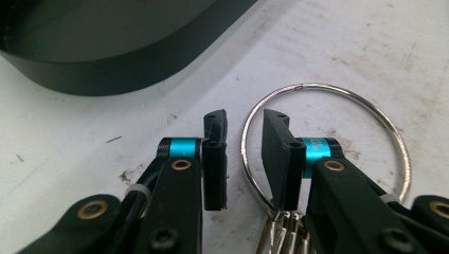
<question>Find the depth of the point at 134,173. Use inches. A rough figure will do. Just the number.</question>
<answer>5</answer>
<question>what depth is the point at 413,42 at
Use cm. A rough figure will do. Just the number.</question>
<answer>16</answer>
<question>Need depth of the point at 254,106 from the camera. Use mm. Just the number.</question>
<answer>136</answer>
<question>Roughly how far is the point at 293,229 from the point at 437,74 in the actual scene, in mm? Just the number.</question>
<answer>146</answer>
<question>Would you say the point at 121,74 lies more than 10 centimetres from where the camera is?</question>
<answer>yes</answer>
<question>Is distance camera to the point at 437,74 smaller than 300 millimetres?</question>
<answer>yes</answer>
